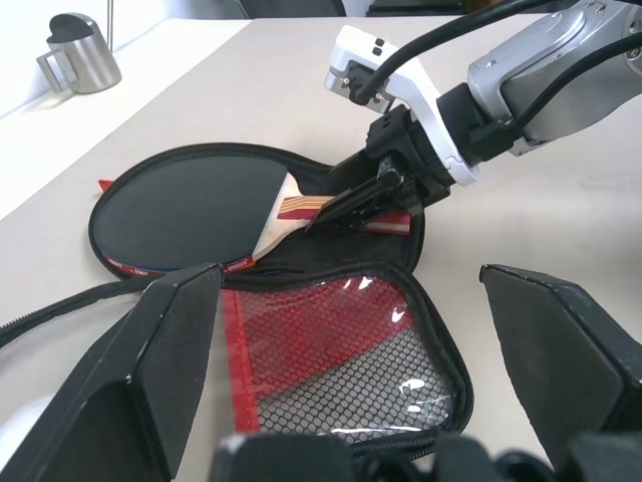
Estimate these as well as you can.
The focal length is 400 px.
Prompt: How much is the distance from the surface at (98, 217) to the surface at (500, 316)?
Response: About 35.7 centimeters

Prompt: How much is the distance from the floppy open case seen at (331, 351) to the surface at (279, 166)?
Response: About 21.0 centimeters

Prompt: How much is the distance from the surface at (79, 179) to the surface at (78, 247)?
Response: About 13.0 centimeters

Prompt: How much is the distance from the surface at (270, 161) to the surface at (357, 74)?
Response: About 18.8 centimeters

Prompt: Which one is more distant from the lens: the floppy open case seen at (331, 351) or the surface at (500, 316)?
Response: The floppy open case seen at (331, 351)

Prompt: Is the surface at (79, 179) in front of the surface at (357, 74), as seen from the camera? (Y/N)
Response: N

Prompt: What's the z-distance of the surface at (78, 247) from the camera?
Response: About 34.9 centimeters

